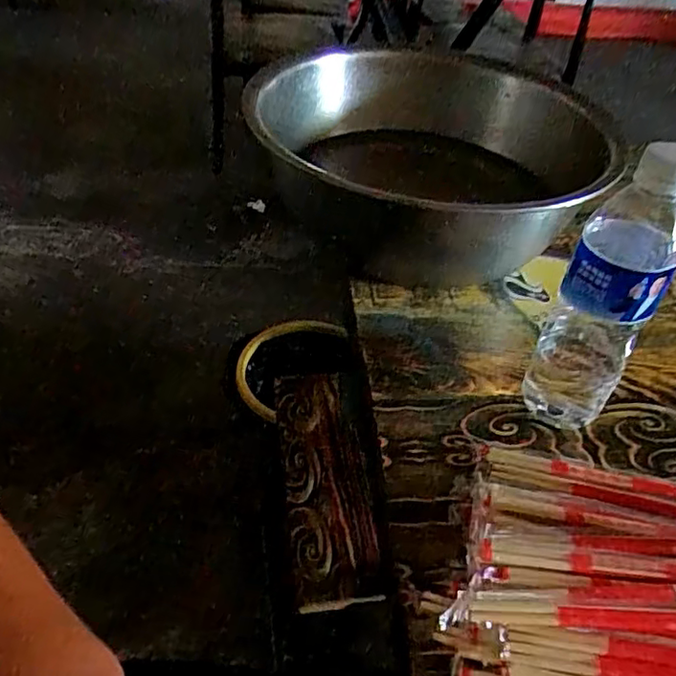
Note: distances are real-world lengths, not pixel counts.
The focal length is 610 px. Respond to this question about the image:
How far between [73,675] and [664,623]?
0.316 metres

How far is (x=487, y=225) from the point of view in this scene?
52.7 cm

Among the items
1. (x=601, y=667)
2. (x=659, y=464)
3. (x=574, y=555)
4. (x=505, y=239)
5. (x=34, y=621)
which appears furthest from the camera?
(x=505, y=239)

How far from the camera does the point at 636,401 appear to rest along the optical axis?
20.58 inches

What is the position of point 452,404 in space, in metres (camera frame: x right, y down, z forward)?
(0.096, 0.056, 0.510)

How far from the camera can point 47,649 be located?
0.287m

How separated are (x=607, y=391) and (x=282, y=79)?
1.485 feet

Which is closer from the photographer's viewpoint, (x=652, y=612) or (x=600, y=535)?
(x=652, y=612)

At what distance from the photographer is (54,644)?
0.290 metres

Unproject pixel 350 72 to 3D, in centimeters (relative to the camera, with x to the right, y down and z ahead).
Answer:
(1.5, -30.8, 70.7)

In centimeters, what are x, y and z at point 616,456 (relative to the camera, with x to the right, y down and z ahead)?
(21.9, 9.3, 48.0)

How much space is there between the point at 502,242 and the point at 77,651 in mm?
444

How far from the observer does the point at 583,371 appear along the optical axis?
48.8 centimetres

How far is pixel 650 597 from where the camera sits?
0.357 metres

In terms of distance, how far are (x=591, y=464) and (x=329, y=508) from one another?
14.05 inches

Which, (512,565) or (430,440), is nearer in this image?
(512,565)

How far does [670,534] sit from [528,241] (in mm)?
272

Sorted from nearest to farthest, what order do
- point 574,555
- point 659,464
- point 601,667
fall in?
point 601,667 < point 574,555 < point 659,464

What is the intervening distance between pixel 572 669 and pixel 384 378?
10.01 inches

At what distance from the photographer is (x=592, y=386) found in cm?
48.5

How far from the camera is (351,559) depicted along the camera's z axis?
708 millimetres

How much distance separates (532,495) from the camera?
426mm

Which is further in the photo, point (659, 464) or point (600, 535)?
point (659, 464)
